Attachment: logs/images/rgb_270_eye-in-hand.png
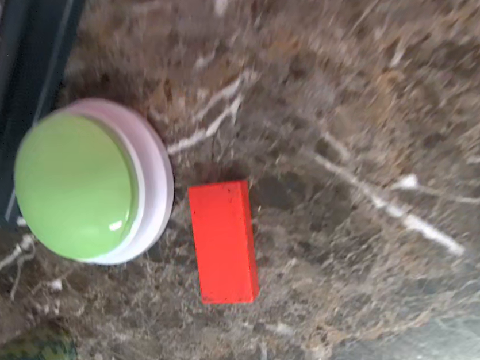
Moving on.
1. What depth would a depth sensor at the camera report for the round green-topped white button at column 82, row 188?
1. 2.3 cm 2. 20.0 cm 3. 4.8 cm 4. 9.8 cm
2.
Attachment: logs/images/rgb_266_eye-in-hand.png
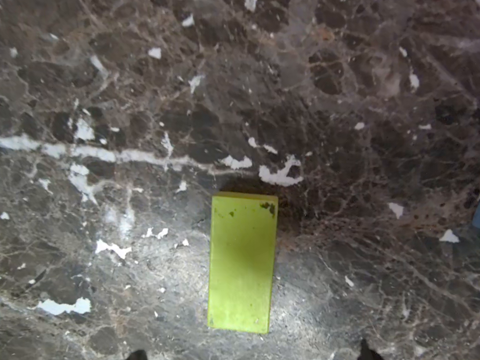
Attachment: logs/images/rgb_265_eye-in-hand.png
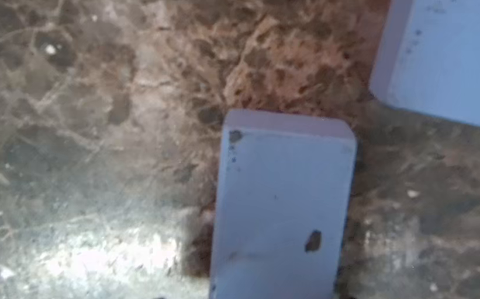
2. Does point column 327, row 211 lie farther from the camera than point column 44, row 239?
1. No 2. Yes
1.
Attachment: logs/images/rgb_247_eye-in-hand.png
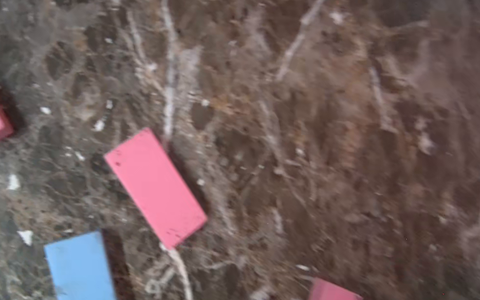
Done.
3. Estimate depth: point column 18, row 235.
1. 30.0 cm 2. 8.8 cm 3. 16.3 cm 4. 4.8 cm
3.
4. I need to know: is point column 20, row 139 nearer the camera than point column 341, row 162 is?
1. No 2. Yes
2.
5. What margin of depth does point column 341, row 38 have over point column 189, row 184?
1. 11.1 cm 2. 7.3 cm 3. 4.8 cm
3.
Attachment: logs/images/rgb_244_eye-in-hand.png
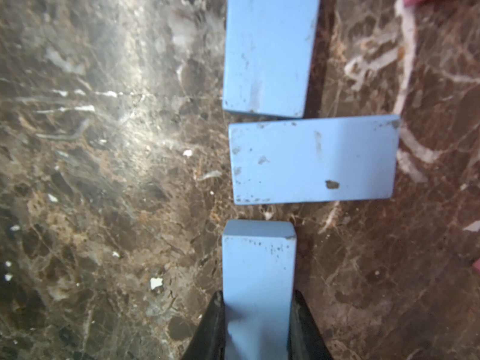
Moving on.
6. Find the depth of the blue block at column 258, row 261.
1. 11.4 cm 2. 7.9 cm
2.
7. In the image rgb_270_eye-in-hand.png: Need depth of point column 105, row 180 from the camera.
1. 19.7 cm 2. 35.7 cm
1.
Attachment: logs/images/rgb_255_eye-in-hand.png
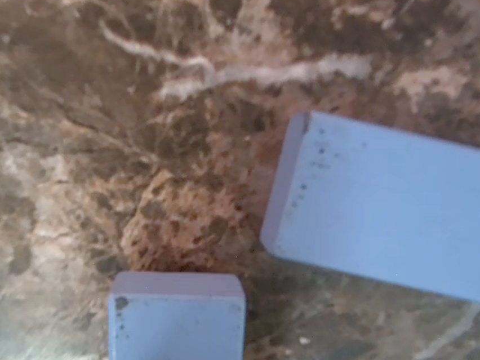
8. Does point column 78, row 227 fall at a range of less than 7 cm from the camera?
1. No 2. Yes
1.
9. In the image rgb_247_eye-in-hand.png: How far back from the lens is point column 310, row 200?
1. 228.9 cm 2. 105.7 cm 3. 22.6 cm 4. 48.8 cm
3.
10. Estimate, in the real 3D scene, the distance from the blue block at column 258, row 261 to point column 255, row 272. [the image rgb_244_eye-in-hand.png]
0.5 cm
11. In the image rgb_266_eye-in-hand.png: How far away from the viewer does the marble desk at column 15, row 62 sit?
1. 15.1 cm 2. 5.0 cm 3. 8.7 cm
1.
